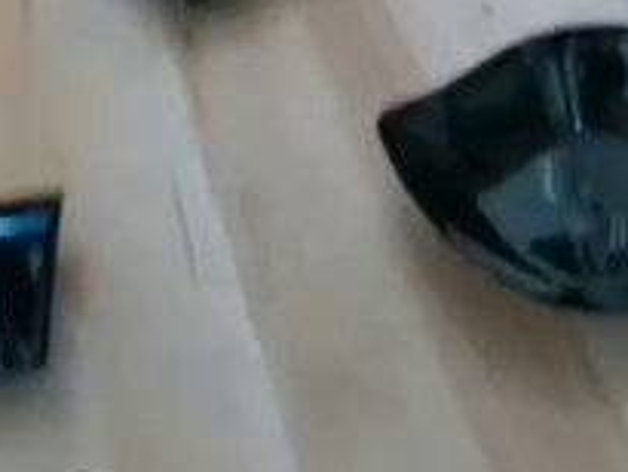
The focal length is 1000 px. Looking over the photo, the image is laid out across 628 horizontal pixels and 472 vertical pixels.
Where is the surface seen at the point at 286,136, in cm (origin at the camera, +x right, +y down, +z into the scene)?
(-1.0, -3.0, 31.5)

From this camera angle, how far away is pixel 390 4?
0.341 metres

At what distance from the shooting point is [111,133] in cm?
32.5

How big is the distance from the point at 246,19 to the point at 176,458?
0.524ft

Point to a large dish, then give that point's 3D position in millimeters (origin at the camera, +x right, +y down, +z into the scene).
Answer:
(605, 170), at (72, -16, 275)

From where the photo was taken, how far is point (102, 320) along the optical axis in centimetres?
28.2

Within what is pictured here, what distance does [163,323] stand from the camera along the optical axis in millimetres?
280

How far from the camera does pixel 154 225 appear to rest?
301 mm

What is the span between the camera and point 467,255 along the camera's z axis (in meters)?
0.257

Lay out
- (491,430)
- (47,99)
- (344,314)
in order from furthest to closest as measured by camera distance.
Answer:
1. (47,99)
2. (344,314)
3. (491,430)

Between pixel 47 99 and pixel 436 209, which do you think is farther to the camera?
pixel 47 99

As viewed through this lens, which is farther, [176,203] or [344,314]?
[176,203]

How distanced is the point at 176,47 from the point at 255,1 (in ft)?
0.103

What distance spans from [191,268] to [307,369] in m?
0.049

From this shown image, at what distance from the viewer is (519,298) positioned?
0.273 meters

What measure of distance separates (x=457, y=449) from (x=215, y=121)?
0.132 m

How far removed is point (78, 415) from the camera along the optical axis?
265 millimetres

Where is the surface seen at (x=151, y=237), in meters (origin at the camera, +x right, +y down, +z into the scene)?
(-0.049, 0.000, 0.298)
